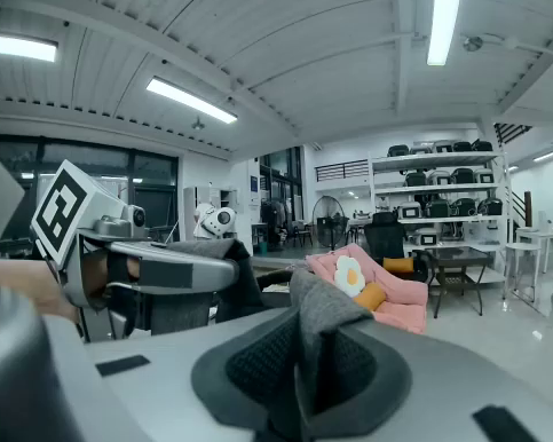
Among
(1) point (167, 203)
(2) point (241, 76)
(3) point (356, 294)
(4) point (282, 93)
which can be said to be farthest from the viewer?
(1) point (167, 203)

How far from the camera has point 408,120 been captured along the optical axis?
2109mm

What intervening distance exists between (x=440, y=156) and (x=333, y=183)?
15.925 ft

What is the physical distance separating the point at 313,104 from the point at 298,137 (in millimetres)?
855

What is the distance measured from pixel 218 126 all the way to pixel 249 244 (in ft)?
8.720

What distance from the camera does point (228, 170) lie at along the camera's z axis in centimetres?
447.0

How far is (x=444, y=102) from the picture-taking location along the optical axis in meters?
1.653

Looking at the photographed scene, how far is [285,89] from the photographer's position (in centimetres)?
211.4

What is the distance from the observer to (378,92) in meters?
1.927

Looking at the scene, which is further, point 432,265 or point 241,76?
point 241,76

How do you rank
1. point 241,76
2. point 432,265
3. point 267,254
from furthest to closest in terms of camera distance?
1. point 267,254
2. point 241,76
3. point 432,265

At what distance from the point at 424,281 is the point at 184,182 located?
169.04 inches

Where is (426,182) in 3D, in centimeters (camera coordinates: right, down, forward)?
(205.8, -55.4, 183.0)

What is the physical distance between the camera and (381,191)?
2009mm

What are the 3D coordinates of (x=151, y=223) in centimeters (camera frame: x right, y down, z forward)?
(-256.2, 5.3, 326.3)

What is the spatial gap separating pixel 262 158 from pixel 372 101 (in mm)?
4113

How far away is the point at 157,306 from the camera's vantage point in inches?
5.34

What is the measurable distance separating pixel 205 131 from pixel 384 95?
3.291 m

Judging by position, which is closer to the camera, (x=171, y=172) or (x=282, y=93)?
(x=282, y=93)

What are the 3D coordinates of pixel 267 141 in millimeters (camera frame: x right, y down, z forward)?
(-244, -1808, 3777)

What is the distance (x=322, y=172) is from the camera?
6.549 m

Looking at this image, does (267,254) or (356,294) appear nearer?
(356,294)

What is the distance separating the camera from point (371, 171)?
82.05 inches
